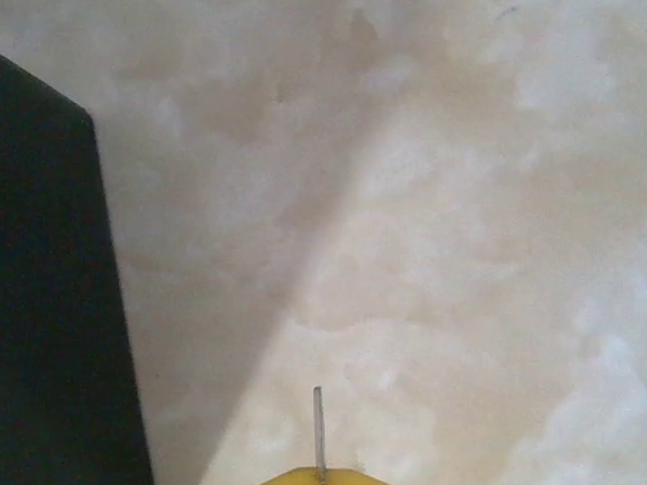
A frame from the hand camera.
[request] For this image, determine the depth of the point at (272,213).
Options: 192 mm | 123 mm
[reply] 192 mm
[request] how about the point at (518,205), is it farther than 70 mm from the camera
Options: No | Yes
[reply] Yes
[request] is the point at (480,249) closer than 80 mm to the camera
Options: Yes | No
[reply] No
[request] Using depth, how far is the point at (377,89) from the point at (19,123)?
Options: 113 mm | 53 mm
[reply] 113 mm
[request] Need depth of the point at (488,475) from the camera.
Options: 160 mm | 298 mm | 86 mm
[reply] 160 mm
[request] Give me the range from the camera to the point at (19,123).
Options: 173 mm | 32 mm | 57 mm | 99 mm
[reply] 173 mm
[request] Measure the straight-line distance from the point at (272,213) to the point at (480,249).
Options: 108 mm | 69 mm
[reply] 69 mm
